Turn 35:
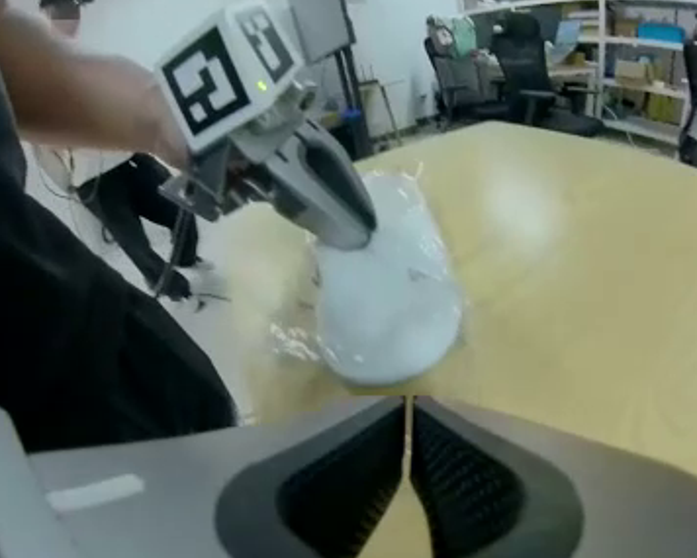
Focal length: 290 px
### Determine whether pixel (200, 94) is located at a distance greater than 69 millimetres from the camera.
yes

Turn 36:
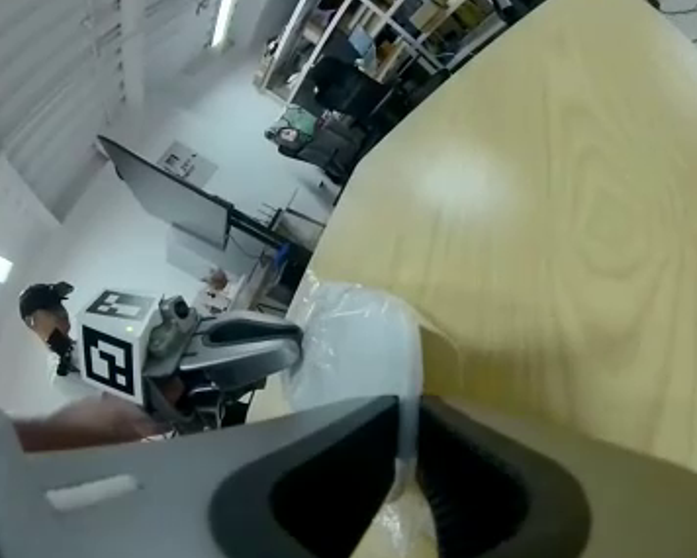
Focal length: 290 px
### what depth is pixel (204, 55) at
Pixel (204, 55) lies at roughly 3307 millimetres from the camera.

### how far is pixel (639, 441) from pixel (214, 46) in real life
Pixel (214, 46) and pixel (639, 441) sit about 4108 millimetres from each other.

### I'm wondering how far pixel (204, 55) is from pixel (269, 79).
As the crow flies, pixel (269, 79) to pixel (204, 55) is 1014 millimetres.

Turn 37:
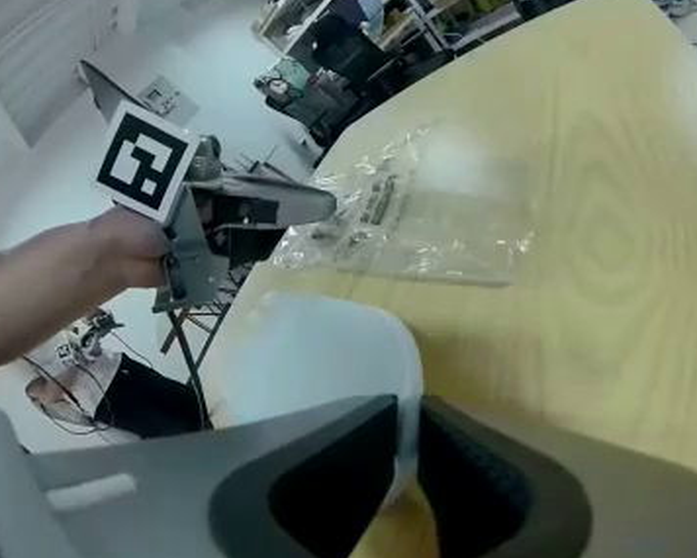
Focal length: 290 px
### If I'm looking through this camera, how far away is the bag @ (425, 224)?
The camera is separated from the bag @ (425, 224) by 212 millimetres.

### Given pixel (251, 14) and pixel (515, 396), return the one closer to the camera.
In this photo, of pixel (251, 14) and pixel (515, 396), the one closer to the camera is pixel (515, 396).

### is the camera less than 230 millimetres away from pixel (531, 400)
yes

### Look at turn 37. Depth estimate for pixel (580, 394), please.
Pixel (580, 394) has a depth from the camera of 83 millimetres.

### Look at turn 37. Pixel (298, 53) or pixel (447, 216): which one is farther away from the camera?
Of the two, pixel (298, 53) and pixel (447, 216), the farther is pixel (298, 53).

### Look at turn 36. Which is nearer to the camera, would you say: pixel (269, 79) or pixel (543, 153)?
Out of pixel (269, 79) and pixel (543, 153), closest to the camera is pixel (543, 153).

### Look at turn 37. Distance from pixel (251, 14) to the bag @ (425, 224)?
The Euclidean distance from the bag @ (425, 224) to pixel (251, 14) measures 4611 millimetres.

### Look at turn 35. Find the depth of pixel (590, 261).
The distance between the lens and pixel (590, 261) is 188 millimetres.

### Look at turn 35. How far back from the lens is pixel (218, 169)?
Pixel (218, 169) sits 188 millimetres from the camera.

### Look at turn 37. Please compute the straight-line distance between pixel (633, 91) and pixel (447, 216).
Straight-line distance, pixel (633, 91) to pixel (447, 216): 157 millimetres.

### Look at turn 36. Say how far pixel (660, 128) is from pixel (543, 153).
Pixel (660, 128) and pixel (543, 153) sit about 79 millimetres from each other.

